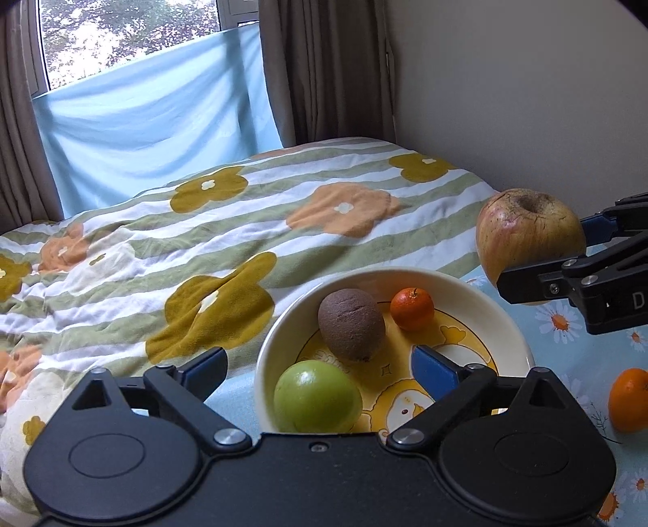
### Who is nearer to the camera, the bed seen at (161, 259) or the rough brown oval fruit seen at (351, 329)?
the rough brown oval fruit

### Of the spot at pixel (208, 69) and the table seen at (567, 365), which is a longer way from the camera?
the spot at pixel (208, 69)

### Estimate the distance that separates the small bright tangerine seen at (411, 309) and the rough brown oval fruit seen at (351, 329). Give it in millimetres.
That's roughly 56 millimetres.

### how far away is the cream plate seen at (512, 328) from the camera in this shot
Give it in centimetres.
Looks like 19.7 centimetres.

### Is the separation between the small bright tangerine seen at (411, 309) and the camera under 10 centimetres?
no

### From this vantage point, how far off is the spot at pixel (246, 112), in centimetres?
It's 123.6 centimetres away.

